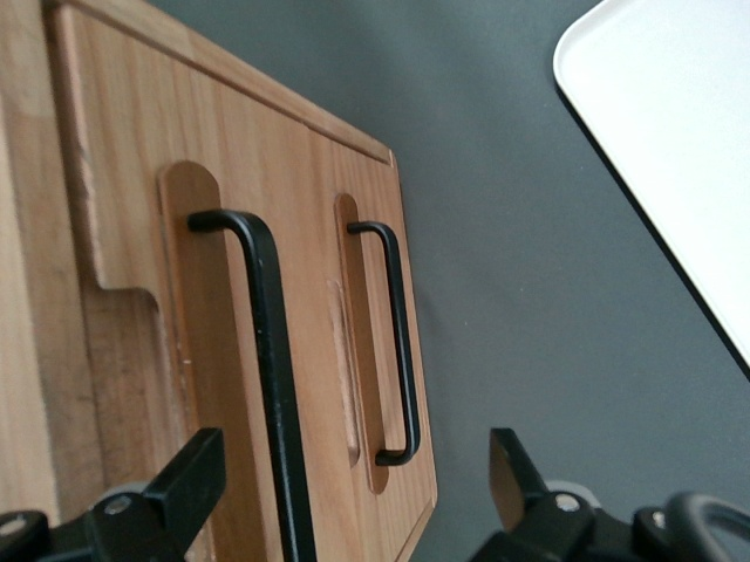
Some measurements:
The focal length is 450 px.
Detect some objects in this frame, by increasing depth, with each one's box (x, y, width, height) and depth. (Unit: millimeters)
wooden cabinet: [0, 0, 436, 561]; 139 mm
white tray: [554, 0, 196, 364]; 342 mm

